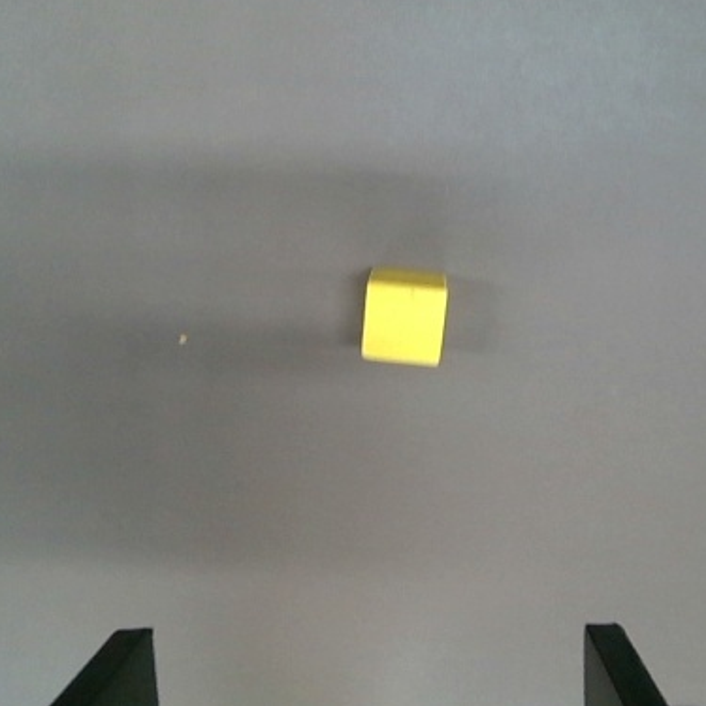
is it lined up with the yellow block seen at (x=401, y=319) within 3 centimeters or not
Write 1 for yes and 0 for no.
0

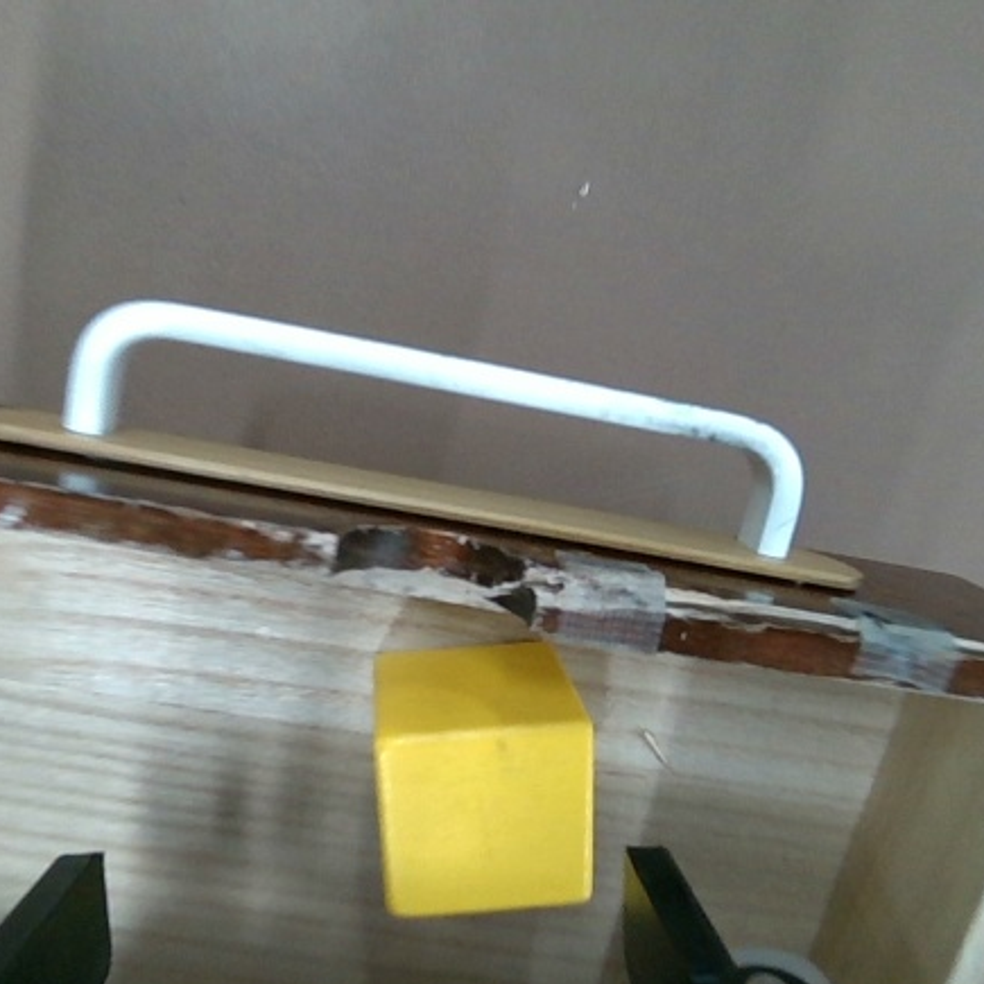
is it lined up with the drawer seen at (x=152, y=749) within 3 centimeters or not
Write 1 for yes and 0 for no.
0

